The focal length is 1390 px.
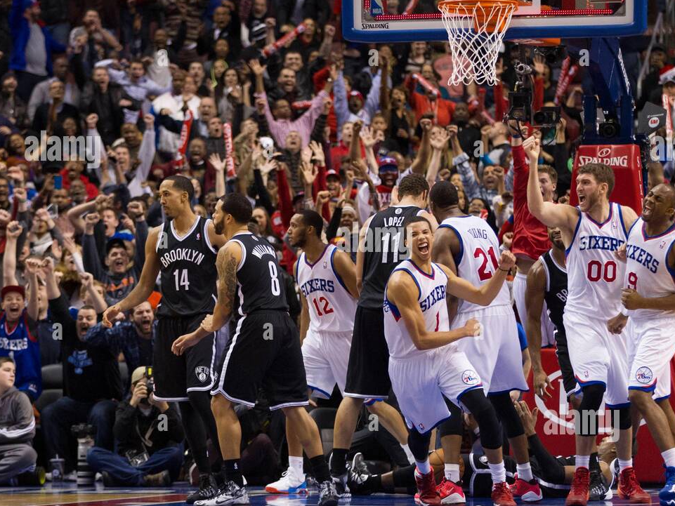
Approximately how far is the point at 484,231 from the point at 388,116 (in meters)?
7.77

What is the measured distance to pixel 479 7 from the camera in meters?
12.4

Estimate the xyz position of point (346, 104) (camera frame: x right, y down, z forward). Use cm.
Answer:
(13, -202, 1904)

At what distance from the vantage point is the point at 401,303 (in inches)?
418

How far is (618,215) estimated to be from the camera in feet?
36.7

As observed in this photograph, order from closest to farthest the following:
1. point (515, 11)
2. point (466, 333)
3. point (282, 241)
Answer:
1. point (466, 333)
2. point (515, 11)
3. point (282, 241)

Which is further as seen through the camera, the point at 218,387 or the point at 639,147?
the point at 639,147

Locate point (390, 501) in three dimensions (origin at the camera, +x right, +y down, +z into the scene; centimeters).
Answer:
(44, 209, 1169)

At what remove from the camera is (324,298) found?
42.0ft

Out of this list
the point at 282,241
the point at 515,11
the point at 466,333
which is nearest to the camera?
the point at 466,333

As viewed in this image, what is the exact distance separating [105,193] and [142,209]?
134 cm

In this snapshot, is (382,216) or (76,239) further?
(76,239)

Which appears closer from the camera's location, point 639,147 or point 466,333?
point 466,333

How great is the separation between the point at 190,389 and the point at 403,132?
8.43m

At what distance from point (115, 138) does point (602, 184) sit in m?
10.4

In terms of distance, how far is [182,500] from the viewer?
39.4 ft

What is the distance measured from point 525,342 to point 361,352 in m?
1.90

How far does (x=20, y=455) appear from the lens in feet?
47.2

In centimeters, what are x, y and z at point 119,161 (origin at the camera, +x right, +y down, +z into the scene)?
(-284, -119, 1818)

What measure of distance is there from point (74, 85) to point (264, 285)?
11.0 meters

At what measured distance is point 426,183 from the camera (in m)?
11.7

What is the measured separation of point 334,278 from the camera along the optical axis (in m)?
12.7

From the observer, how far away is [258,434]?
13.9 meters
